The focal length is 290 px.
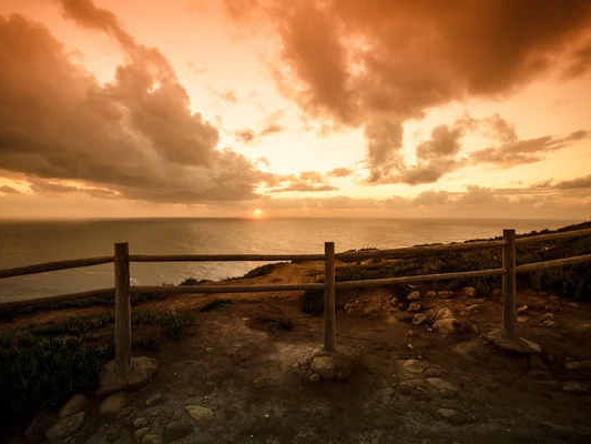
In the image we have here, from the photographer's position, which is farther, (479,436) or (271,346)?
(271,346)

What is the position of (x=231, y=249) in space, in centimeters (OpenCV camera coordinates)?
(-1585, 687, 7089)

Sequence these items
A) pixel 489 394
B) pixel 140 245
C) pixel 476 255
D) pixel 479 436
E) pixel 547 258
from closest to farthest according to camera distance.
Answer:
pixel 479 436, pixel 489 394, pixel 547 258, pixel 476 255, pixel 140 245

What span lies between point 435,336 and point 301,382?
316 centimetres

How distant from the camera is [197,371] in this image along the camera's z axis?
4658 millimetres

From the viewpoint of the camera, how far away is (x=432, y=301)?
7.66 meters

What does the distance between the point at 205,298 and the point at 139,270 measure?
40.3 meters

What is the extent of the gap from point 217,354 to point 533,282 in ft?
25.6

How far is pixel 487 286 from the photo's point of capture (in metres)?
7.49

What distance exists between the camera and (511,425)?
11.4ft

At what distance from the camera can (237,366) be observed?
190 inches

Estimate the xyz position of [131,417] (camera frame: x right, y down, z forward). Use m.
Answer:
(-2.10, 2.51, 3.67)

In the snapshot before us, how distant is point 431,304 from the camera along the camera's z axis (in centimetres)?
747

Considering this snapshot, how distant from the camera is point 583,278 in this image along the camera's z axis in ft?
22.3

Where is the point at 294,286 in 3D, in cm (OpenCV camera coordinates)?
(-2, 108, 476)

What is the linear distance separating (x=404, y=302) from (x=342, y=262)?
1130 centimetres

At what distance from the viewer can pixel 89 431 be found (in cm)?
347

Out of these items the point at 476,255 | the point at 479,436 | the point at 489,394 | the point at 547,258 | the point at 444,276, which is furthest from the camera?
the point at 476,255

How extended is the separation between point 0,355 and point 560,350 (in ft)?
30.5

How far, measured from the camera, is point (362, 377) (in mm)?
4504

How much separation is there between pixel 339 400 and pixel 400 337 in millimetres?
2517

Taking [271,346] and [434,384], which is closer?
[434,384]
